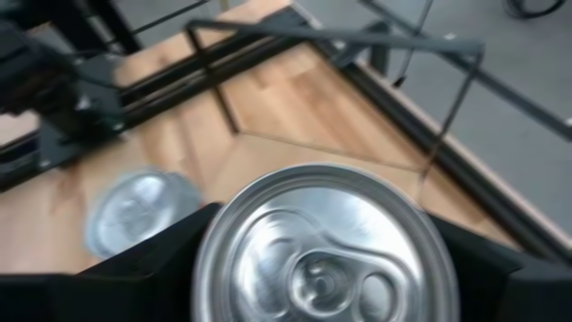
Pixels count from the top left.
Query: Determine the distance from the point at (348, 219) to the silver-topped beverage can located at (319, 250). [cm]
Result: 1.0 centimeters
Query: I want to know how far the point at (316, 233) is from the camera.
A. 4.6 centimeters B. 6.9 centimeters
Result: B. 6.9 centimeters
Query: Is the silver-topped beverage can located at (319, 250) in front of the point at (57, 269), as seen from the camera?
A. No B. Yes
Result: B. Yes
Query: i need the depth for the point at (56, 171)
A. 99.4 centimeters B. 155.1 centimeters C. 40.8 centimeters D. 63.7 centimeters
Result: C. 40.8 centimeters
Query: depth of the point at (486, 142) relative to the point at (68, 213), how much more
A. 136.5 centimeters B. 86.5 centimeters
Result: B. 86.5 centimeters
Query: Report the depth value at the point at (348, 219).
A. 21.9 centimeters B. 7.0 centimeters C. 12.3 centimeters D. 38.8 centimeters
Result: B. 7.0 centimeters
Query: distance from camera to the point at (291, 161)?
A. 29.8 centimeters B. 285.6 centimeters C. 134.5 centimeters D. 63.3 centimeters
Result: A. 29.8 centimeters
